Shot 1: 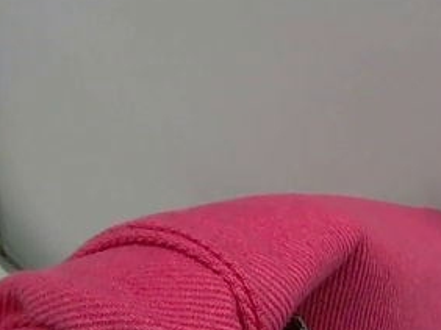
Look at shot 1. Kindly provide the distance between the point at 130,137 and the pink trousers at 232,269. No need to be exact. ~42 cm
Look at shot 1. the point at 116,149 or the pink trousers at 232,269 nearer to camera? the pink trousers at 232,269
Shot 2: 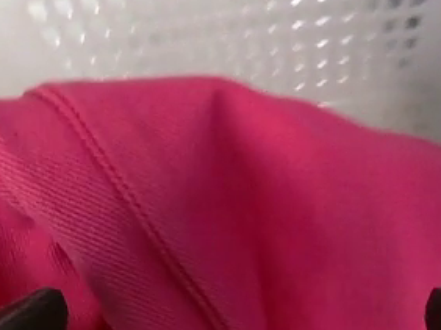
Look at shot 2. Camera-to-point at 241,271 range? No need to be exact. ~17 cm
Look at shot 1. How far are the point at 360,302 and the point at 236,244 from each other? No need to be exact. ~6 cm
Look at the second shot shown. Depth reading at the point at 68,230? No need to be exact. ~15 cm
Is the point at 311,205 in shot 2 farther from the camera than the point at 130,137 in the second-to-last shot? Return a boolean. false
